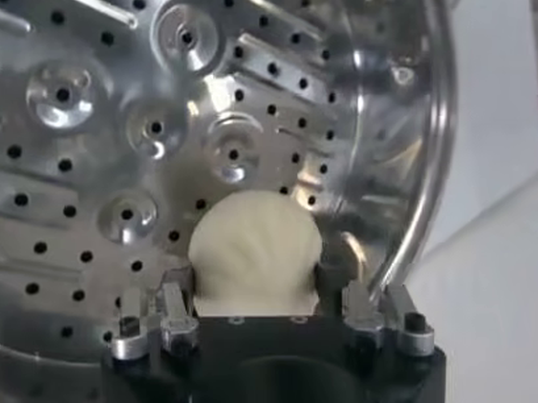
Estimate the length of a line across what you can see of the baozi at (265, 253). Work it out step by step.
Real span ≈ 7.2 cm
Edge pixels: (188, 253), (320, 253)
Span in the image = 320 - 188 = 132 px
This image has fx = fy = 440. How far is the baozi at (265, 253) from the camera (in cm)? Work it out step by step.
Depth = focal length · real span / span in the image = 440 · 7.2 / 132 = 24.0 cm
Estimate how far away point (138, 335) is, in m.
0.149
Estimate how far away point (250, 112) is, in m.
0.263
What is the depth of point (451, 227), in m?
0.590
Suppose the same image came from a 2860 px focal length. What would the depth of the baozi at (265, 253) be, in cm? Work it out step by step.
Depth = focal length · real span / span in the image = 2860 · 7.2 / 132 = 156.0 cm
